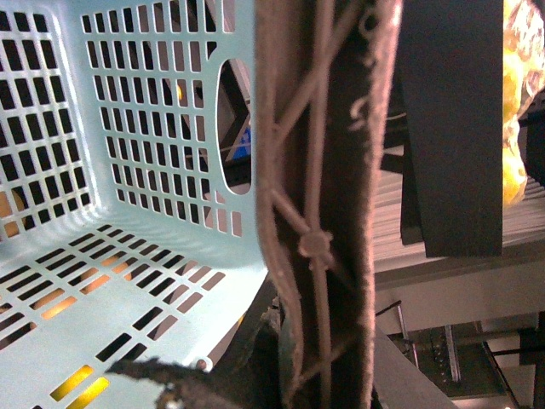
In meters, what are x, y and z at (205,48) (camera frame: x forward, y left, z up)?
(0.246, 0.049, 0.116)

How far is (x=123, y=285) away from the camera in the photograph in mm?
275

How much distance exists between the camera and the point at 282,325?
73 millimetres

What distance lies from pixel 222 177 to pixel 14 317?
0.19 m

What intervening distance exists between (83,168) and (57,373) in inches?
7.65

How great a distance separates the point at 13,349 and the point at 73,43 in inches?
9.75

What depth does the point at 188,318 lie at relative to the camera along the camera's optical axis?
24.7cm

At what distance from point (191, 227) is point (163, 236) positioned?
0.098 feet

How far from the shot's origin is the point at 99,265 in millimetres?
295

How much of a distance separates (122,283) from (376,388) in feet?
0.84

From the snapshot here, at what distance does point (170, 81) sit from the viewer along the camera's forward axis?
27.6 centimetres

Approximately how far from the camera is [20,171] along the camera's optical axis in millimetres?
269

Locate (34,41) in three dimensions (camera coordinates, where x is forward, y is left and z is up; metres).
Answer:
(0.276, 0.195, 0.137)

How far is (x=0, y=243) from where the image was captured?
286mm

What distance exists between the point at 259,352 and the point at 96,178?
332 millimetres

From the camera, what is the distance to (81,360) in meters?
0.22

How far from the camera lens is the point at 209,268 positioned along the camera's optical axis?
29.1 cm

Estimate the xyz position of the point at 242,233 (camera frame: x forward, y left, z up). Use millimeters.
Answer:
(301, 27, -22)
